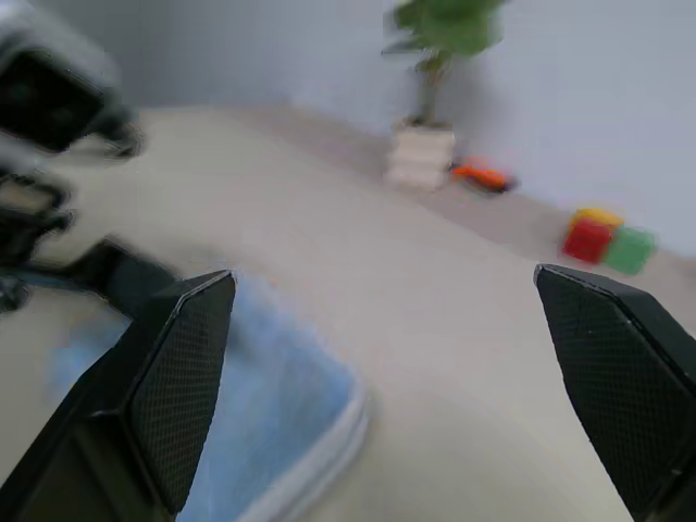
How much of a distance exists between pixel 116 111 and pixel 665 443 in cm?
20.9

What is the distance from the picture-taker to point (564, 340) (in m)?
0.090

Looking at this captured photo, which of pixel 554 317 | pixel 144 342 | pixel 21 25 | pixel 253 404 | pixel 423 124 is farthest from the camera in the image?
pixel 423 124

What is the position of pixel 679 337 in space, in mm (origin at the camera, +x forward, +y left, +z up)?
(65, -51, -12)

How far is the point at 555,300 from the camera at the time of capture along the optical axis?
3.74 inches

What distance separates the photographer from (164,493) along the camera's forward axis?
6.4 cm

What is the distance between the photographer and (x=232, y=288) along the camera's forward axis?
103 mm

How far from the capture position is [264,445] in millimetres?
214

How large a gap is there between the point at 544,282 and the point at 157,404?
0.276 feet

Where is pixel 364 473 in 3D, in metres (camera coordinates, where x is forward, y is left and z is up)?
(0.218, -0.010, -0.109)

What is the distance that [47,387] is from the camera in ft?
0.783

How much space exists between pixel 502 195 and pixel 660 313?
1.970 ft

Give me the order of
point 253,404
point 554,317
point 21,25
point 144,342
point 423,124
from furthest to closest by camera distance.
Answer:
point 423,124 → point 253,404 → point 21,25 → point 554,317 → point 144,342

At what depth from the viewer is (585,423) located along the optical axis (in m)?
0.081

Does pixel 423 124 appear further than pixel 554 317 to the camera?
Yes

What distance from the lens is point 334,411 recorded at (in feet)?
0.798

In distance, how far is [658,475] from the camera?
0.062 m

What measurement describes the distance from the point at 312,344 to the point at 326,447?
80 millimetres

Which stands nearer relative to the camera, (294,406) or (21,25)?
(21,25)

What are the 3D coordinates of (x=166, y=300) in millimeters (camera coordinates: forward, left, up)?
(74, 31, -7)

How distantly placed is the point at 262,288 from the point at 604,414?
286 millimetres

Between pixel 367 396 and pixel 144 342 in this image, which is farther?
pixel 367 396

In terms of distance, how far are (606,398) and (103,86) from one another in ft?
0.630
